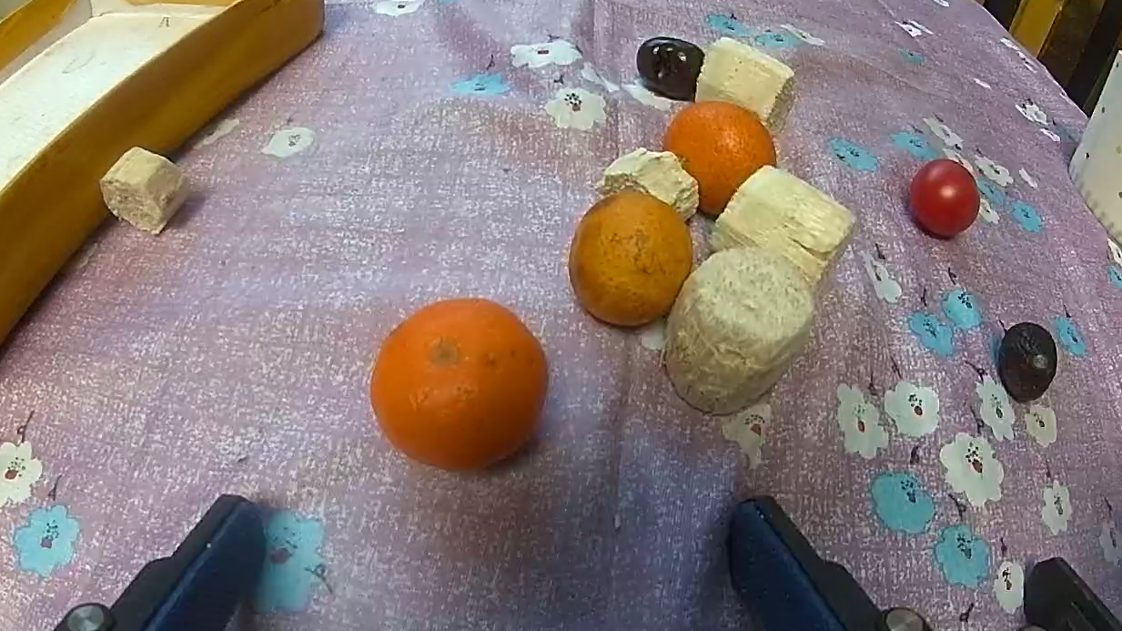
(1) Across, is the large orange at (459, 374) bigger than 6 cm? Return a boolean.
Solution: false
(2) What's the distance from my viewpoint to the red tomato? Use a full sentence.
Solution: The picture puts the red tomato at a depth of 14.7 cm.
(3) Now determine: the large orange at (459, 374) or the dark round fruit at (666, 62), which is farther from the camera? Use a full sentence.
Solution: Between the large orange at (459, 374) and the dark round fruit at (666, 62), the one lying at greater depth is the dark round fruit.
